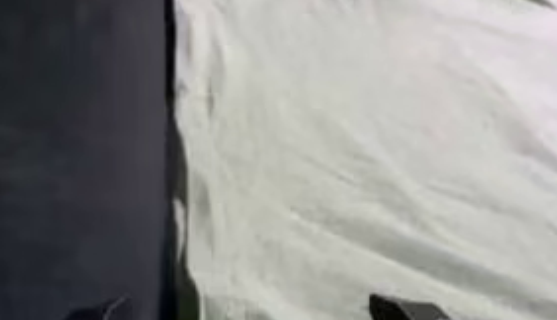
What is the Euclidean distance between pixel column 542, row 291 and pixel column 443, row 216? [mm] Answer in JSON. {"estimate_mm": 55}
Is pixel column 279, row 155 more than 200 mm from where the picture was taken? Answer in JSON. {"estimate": true}
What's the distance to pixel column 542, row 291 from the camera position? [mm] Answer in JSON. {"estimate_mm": 305}
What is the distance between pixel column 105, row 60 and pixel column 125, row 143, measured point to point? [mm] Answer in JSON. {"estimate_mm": 65}
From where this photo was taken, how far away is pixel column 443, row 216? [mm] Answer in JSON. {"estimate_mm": 328}
